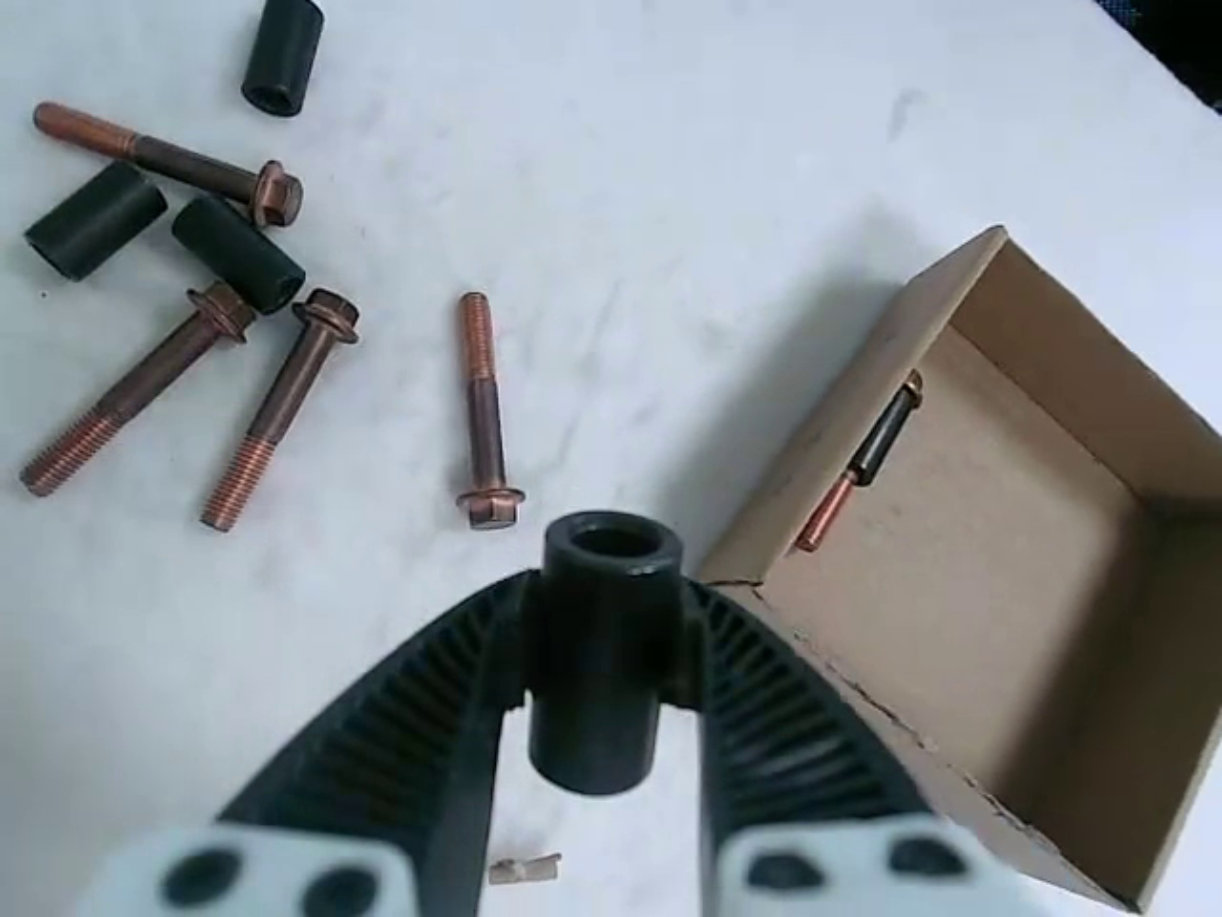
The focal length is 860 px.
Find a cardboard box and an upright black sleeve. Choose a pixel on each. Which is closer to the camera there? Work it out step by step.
Cardboard box: pixel (1070, 631), depth: about 32.4 cm
Upright black sleeve: pixel (610, 675), depth: about 11.8 cm
Comparison: 11.8 < 32.4
Closer to the camera: upright black sleeve
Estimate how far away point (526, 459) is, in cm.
27.7
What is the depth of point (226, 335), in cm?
25.4
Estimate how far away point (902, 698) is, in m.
0.300
